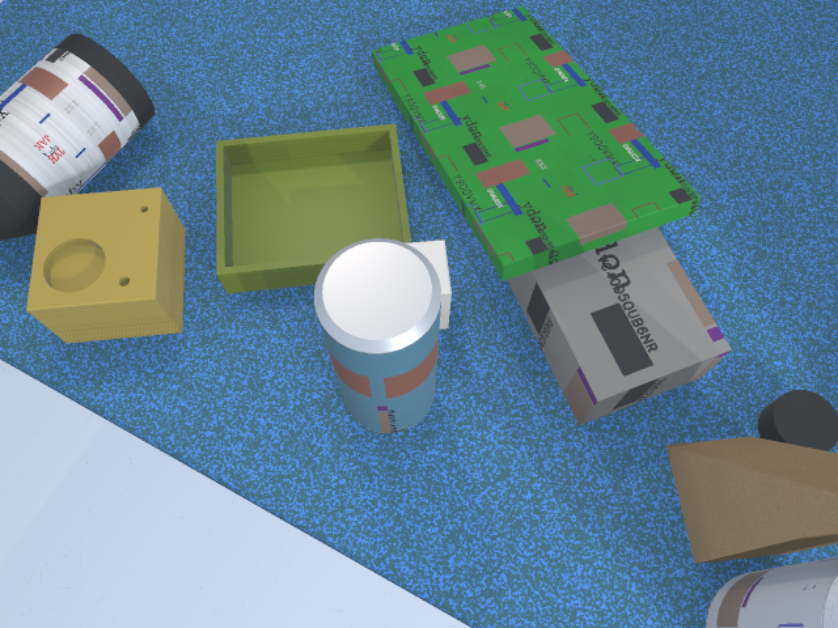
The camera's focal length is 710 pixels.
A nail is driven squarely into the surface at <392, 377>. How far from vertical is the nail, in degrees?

90

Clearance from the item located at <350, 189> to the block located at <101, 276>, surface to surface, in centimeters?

2.6

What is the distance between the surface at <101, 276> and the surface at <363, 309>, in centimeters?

18.3

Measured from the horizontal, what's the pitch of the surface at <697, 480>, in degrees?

90

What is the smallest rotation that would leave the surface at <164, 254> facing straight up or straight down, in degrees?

90

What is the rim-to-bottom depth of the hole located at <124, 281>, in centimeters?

0.5

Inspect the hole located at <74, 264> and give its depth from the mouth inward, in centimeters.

0.8

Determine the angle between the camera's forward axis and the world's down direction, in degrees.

24

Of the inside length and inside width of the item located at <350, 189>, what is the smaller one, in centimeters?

8.8

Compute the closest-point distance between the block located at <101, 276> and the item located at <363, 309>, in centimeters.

10.4

